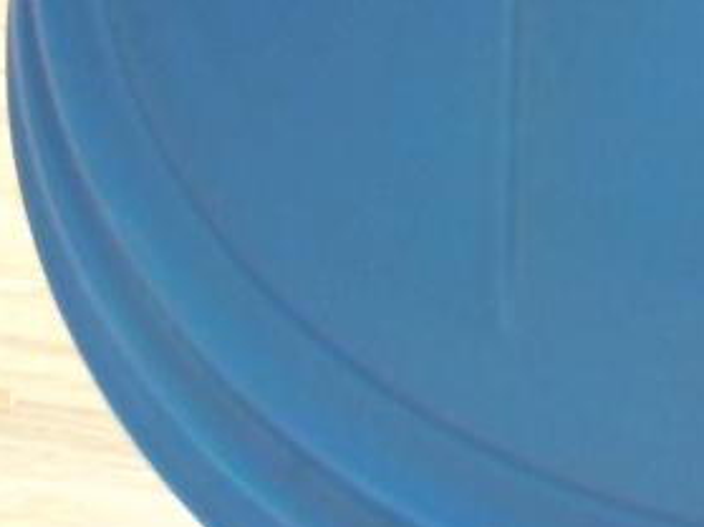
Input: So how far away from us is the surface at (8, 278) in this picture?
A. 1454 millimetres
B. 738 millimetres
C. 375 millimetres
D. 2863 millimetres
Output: C.
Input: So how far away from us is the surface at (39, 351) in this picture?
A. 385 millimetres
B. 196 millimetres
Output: A.
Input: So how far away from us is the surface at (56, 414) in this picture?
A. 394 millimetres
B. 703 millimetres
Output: A.
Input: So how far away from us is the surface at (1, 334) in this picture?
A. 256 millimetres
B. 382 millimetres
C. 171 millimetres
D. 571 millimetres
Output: B.
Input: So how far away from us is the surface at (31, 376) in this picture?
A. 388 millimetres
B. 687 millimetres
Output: A.
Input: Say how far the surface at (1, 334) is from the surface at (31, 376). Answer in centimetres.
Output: 1.4 centimetres
